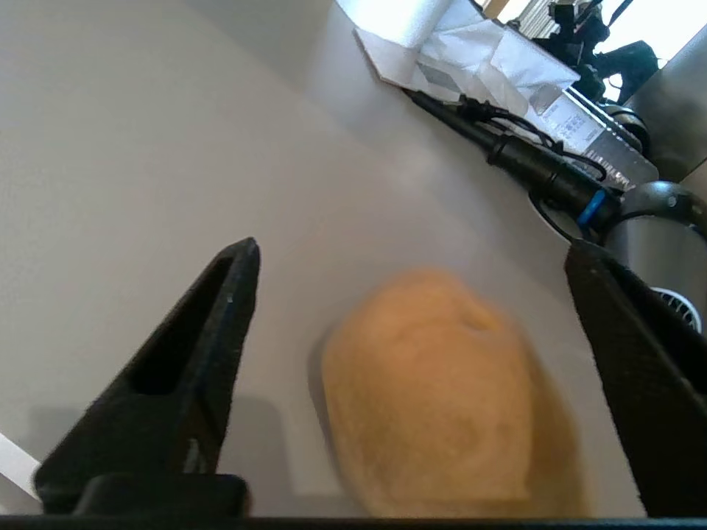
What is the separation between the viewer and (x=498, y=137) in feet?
1.145

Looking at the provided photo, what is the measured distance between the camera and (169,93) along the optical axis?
209 millimetres

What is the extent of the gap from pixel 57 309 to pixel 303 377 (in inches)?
2.68

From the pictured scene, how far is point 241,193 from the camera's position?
18.8cm

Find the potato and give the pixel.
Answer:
(440, 398)

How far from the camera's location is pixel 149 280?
142mm

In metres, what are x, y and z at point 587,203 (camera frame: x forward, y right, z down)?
(0.342, 0.172, -0.045)

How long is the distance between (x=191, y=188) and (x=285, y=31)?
0.184 metres

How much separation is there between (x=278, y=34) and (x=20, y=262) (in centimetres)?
22.9

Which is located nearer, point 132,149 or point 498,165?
point 132,149

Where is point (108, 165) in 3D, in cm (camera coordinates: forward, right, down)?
(16.5, -8.3, -3.4)

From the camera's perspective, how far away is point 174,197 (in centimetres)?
16.9

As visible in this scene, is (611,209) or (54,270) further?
(611,209)

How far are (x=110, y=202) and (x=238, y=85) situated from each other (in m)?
0.112

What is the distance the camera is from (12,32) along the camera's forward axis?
7.40 inches

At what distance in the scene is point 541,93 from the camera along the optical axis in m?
0.401

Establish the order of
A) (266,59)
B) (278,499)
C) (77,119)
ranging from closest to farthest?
(278,499), (77,119), (266,59)

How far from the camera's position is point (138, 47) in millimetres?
221
